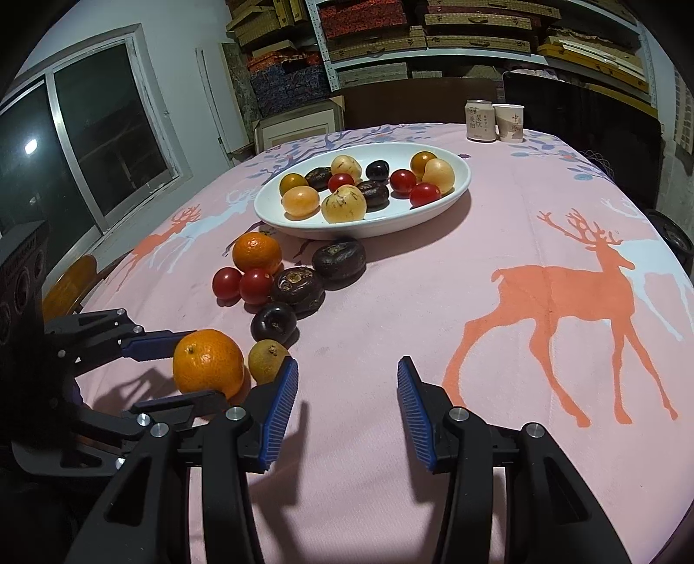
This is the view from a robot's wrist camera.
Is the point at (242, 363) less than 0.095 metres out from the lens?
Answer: no
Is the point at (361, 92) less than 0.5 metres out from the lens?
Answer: no
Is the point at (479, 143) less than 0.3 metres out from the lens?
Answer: no
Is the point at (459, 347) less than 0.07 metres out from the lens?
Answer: no
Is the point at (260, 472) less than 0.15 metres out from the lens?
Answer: yes
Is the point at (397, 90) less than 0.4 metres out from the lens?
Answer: no
